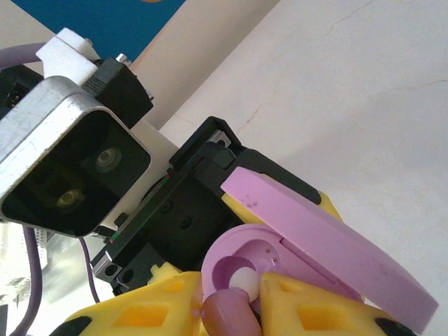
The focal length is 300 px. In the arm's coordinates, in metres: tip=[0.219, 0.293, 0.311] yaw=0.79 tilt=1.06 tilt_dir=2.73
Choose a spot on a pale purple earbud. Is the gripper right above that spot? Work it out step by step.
Pale purple earbud: at (230, 326)
Where the gripper would land: (231, 285)
Gap right in the picture ≈ 0.005 m
Gap up in the picture ≈ -0.012 m
Picture right, in the arm's axes = (cos(yaw), sin(yaw)) = (cos(0.79), sin(0.79)) = (0.704, 0.710)
Picture up, in the arm's axes = (-sin(yaw), cos(yaw)) = (-0.710, 0.704)
Move = gap right · picture right + gap up · picture up = 0.005 · (0.704, 0.710) + (-0.012) · (-0.710, 0.704) = (0.012, -0.005) m
Goal = tip + move = (0.219, 0.293) + (0.012, -0.005) = (0.231, 0.288) m
Length of the move = √(0.012² + (-0.005)²) = 0.013 m
Lined up (within 0.02 m)? 0.013 < 0.02, so yes
